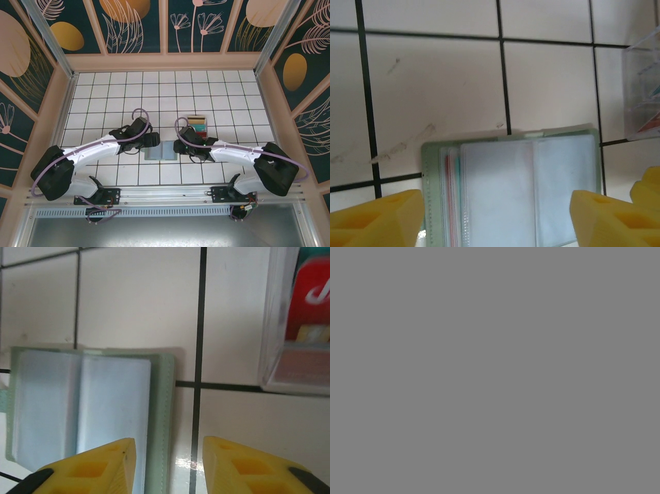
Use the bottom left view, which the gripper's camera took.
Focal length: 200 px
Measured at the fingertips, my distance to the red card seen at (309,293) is 81 millimetres.
